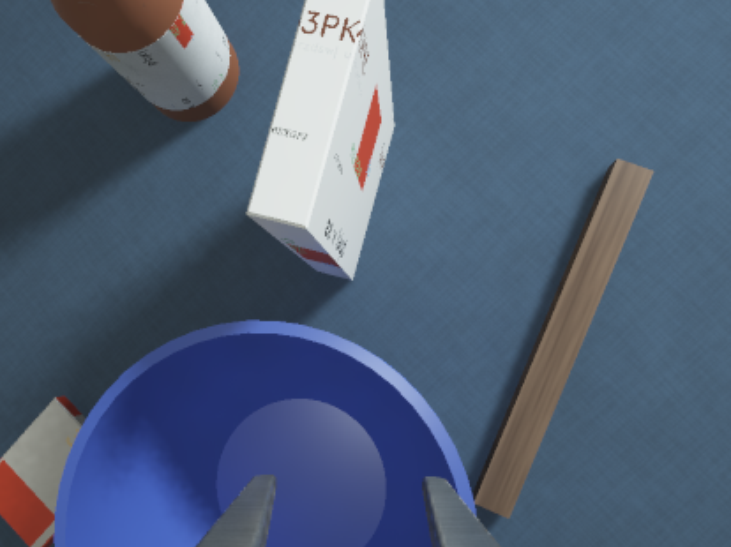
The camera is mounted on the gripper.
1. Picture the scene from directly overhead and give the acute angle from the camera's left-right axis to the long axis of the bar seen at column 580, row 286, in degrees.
67
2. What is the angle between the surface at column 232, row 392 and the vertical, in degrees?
33
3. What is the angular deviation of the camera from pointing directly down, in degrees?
9
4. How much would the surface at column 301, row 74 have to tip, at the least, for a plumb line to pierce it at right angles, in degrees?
0
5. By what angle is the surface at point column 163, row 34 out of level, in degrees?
89
